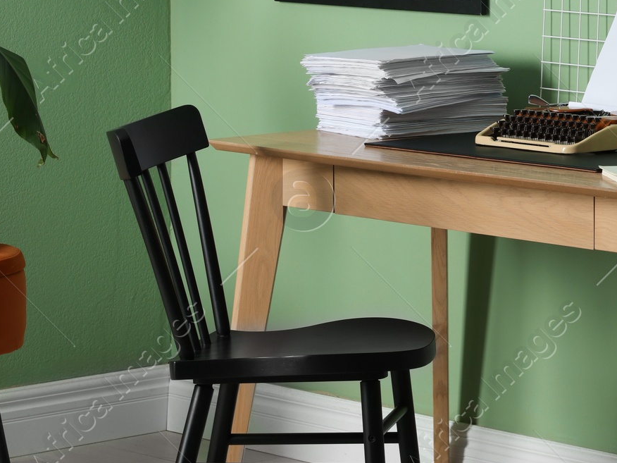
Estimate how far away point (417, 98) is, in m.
3.660
